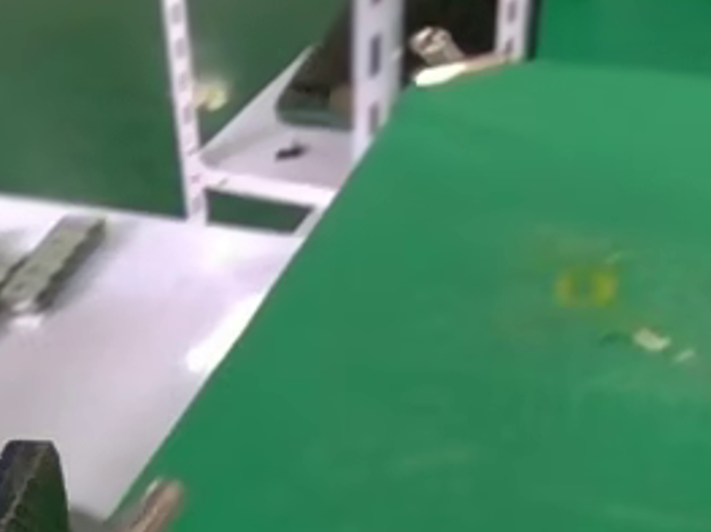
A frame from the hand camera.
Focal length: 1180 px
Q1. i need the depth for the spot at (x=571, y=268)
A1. About 22.6 in

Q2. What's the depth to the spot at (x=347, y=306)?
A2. About 21.4 in

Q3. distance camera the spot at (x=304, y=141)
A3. About 54.9 in

